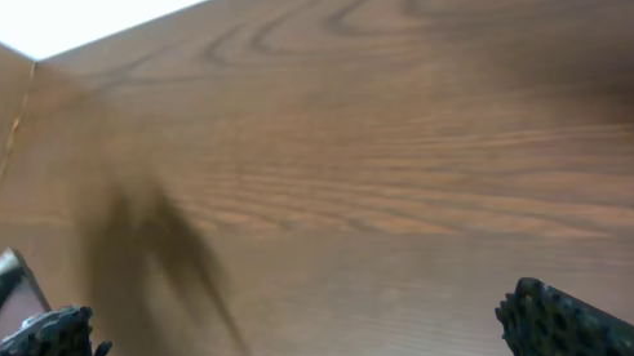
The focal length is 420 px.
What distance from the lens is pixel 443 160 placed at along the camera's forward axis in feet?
1.294

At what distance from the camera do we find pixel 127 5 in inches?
25.72

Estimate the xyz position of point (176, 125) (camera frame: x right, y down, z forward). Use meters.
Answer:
(-0.200, -0.074, 0.579)

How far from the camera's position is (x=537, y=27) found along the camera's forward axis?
0.389 meters

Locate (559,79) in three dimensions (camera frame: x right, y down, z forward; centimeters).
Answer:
(20.4, -8.3, 36.9)

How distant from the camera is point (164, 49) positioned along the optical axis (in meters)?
0.643

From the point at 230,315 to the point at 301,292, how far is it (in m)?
0.092

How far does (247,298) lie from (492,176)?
272 millimetres

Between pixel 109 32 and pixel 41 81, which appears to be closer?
pixel 109 32

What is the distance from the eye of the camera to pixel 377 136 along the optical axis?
432 mm

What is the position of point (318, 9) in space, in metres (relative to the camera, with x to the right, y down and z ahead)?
(0.001, -0.208, 0.517)

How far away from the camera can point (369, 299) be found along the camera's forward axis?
15.29 inches

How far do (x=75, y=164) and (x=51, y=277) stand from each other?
18.7 cm

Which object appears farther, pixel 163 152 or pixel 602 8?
pixel 163 152

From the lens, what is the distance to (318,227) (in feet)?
1.424

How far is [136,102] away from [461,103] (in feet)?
1.588

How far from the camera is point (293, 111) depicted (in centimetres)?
49.0

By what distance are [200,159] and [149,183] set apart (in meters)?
0.097

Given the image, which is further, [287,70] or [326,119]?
[287,70]

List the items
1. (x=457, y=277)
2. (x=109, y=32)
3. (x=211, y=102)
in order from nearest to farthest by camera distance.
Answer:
(x=457, y=277) → (x=211, y=102) → (x=109, y=32)

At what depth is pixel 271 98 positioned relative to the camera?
512 mm

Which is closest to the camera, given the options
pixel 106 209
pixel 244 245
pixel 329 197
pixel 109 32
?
pixel 329 197

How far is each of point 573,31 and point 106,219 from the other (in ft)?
1.981
